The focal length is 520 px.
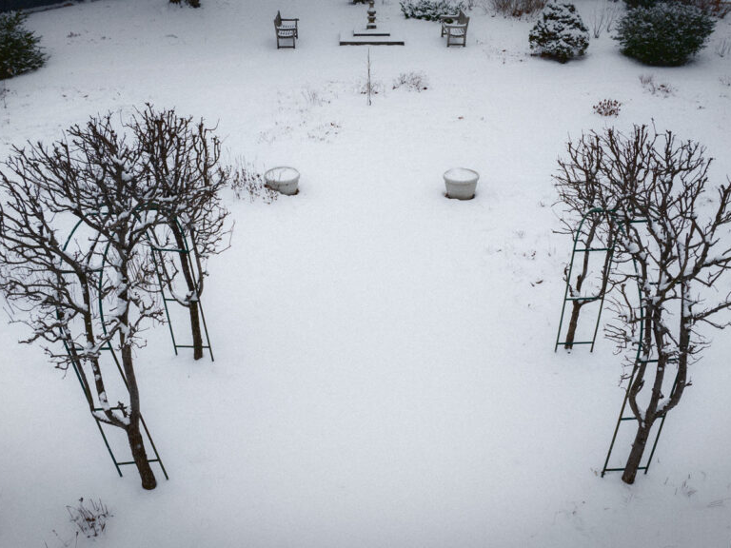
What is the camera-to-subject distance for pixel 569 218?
30.4 ft

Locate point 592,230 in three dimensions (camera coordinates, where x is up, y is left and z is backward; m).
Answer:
(0.51, -2.66, -6.10)

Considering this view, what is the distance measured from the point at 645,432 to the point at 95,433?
580cm

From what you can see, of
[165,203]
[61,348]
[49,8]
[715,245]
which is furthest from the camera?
[49,8]

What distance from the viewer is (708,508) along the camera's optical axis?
16.5ft

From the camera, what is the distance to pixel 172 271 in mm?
8392

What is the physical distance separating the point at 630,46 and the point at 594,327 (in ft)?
38.6

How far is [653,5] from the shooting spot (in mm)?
17293

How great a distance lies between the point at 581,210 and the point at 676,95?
9809 mm

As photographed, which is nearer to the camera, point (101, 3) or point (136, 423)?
point (136, 423)

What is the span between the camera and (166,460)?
18.1 feet

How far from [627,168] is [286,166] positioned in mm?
7680

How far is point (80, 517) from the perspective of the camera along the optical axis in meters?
4.95

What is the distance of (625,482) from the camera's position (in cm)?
525

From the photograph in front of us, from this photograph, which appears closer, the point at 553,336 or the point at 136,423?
the point at 136,423

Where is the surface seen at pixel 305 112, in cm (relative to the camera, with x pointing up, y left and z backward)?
(417, 157, -1337)

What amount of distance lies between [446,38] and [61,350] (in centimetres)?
1553

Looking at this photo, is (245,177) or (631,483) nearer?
(631,483)

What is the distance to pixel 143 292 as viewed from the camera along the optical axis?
8007mm

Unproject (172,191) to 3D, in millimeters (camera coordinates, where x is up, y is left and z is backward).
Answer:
(846, 1979, -5298)

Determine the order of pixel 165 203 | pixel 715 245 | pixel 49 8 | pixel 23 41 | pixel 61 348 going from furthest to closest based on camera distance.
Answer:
pixel 49 8
pixel 23 41
pixel 715 245
pixel 61 348
pixel 165 203

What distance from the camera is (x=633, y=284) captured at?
832 centimetres

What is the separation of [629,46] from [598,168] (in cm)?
1252
